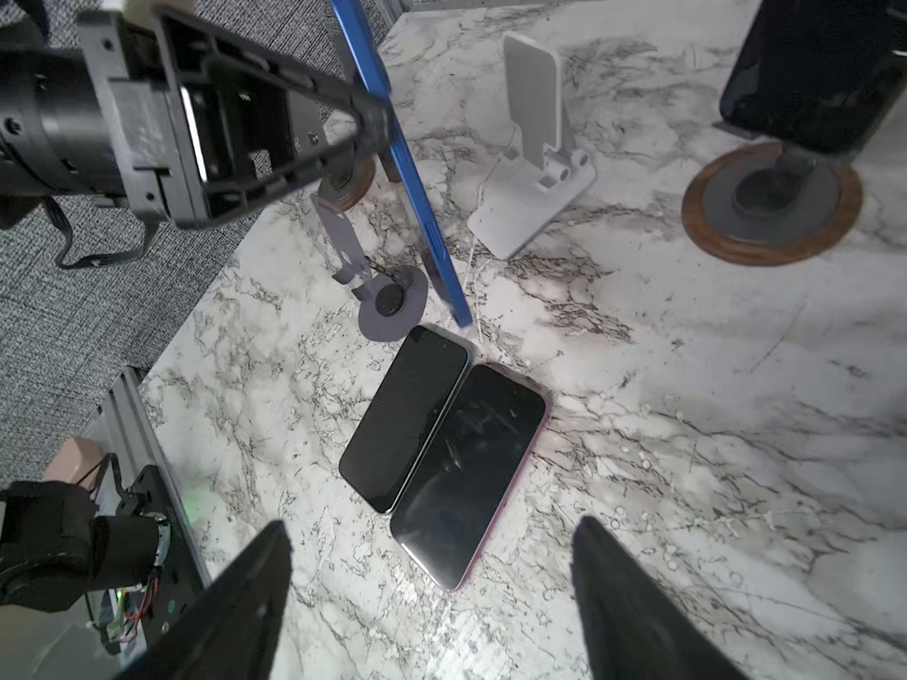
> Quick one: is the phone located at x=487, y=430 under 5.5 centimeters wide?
No.
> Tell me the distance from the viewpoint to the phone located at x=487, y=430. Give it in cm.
28.9 centimeters.
